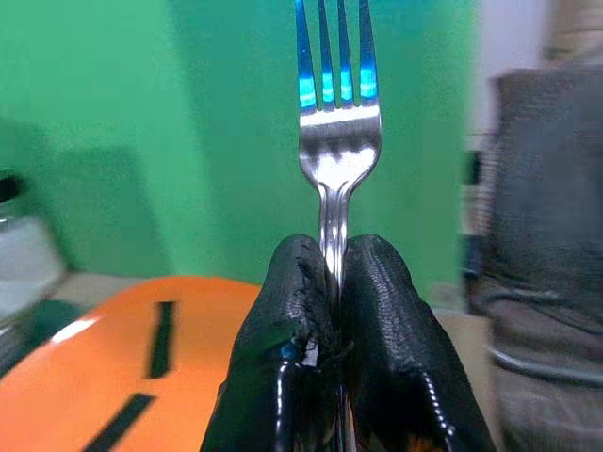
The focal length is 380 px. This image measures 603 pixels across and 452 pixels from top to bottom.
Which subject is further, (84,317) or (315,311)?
(84,317)

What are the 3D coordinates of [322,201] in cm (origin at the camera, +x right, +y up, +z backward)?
(0.6, 0.6, -10.8)

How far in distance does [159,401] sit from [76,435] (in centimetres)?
4.8

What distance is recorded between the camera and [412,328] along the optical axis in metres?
0.063

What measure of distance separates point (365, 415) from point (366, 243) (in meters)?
0.039

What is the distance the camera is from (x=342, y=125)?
0.116 meters

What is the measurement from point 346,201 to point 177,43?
0.321m

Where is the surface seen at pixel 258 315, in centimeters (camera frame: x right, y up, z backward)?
(-0.8, -1.7, -6.7)

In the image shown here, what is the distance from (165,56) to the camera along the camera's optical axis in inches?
14.43

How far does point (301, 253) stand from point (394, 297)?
0.022m

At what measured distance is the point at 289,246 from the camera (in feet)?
0.284

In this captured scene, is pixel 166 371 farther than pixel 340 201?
Yes

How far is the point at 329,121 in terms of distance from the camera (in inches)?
4.61

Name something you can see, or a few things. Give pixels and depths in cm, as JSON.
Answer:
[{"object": "fork", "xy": [337, 112], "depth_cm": 11.8}]

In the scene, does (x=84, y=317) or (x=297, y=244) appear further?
(x=84, y=317)

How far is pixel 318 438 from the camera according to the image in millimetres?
63

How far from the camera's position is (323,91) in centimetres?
12.4

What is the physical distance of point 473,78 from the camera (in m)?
0.283
